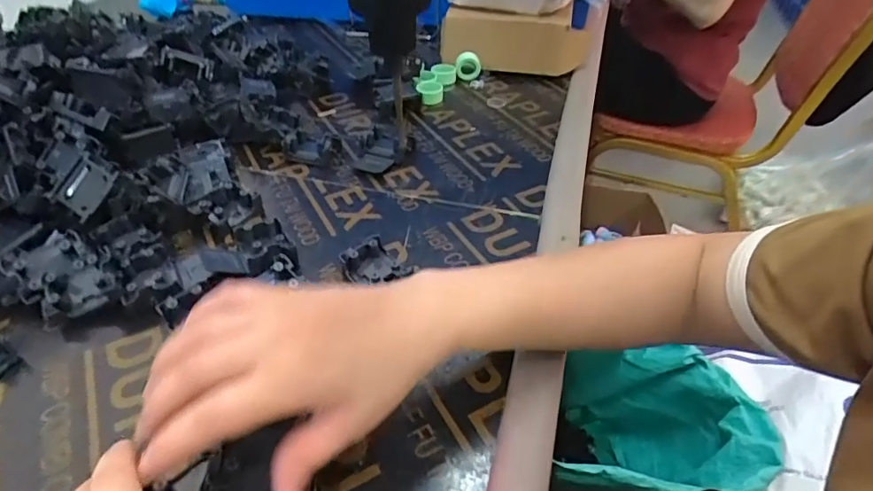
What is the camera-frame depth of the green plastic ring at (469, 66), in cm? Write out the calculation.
Opposite edges: (468, 51), (468, 81)
Actual span across the view: about 4.0 cm
Span in the image = 81 - 51 = 30 px
Focal length: about 520 px
Distance from the camera = focal length * actual span / span in the image = 520 * 4.0 / 30 = 69.3 cm
